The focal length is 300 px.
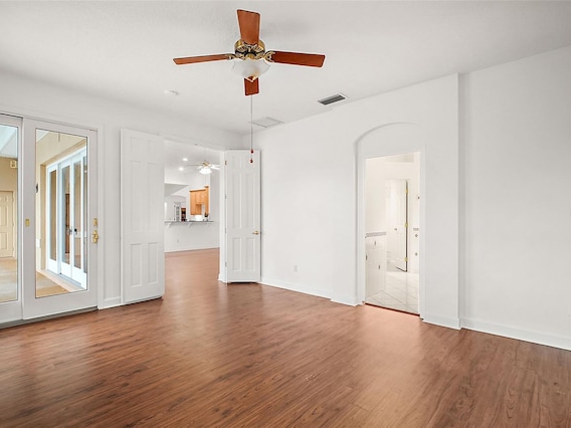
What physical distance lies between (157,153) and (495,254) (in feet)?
16.3

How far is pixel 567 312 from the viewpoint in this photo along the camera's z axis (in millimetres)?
3126

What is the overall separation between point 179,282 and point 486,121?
229 inches

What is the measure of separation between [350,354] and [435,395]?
86 centimetres

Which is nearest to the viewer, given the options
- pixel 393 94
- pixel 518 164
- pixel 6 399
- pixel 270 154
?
pixel 6 399

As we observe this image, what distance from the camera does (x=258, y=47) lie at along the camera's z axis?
8.78 feet

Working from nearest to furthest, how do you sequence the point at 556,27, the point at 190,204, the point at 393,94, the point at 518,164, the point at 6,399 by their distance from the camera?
the point at 6,399
the point at 556,27
the point at 518,164
the point at 393,94
the point at 190,204

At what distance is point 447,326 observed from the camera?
3.73 metres

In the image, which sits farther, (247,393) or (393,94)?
(393,94)

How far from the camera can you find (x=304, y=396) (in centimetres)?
231

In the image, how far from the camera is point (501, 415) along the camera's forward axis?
6.86ft

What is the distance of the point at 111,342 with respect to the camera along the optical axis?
329 cm

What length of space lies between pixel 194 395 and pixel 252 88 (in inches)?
114

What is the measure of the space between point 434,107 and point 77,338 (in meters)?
5.04

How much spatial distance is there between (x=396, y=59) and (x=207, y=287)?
478 centimetres

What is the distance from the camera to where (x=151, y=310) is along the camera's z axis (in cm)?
439

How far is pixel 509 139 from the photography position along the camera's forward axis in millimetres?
3446

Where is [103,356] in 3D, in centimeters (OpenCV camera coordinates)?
(-178, 138, 296)

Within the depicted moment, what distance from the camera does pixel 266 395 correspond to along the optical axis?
2320mm

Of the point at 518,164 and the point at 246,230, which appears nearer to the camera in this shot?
the point at 518,164

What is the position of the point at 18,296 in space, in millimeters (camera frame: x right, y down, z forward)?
(-3334, 1034, 3795)

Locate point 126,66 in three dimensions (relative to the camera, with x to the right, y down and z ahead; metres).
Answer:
(-1.83, -1.70, 3.50)

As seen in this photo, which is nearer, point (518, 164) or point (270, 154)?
point (518, 164)
